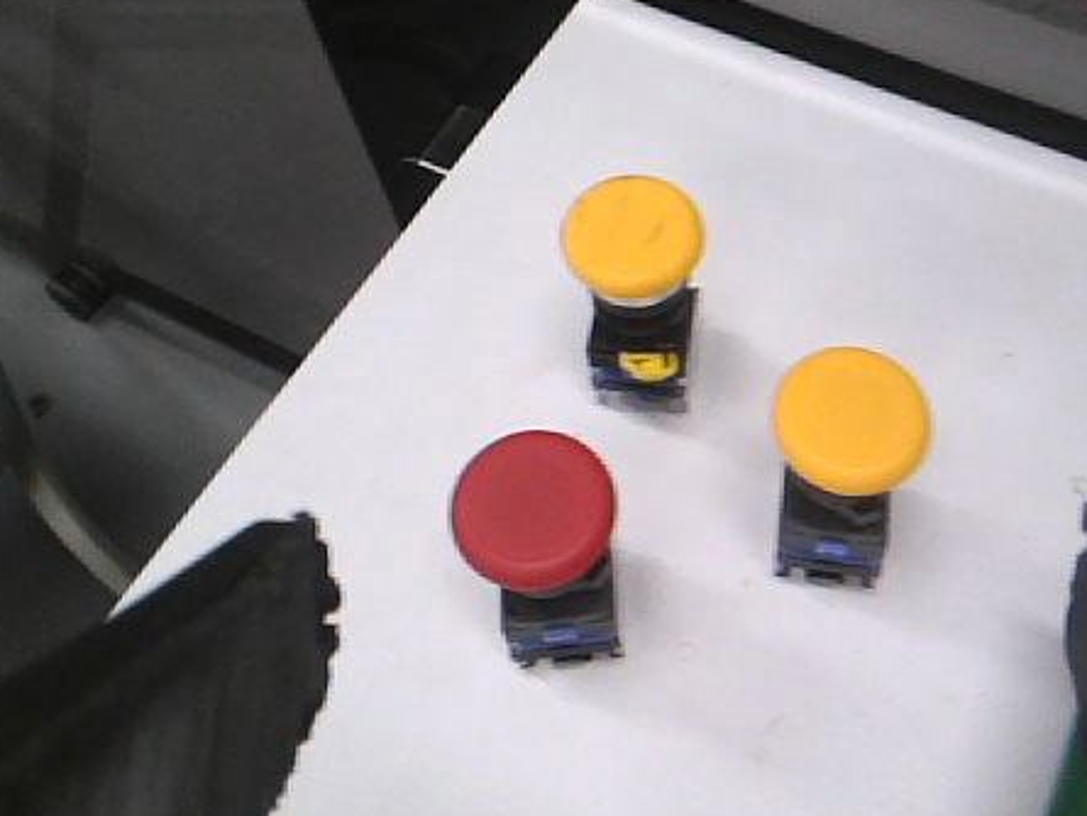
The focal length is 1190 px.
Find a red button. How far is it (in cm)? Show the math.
Position in the image: (536, 497)
Edges: (453, 511), (614, 511)
Size in the image = 614 - 453 = 161 px
Physical size: about 3.6 cm
Depth = focal length * physical size / size in the image = 1190 * 3.6 / 161 = 26.6 cm
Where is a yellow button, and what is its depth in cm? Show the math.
Position in the image: (848, 406)
Edges: (775, 421), (929, 421)
Size in the image = 929 - 775 = 154 px
Physical size: about 3.6 cm
Depth = focal length * physical size / size in the image = 1190 * 3.6 / 154 = 27.8 cm
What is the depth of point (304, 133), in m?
0.72
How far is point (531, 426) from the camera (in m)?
0.36
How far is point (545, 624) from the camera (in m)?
0.30
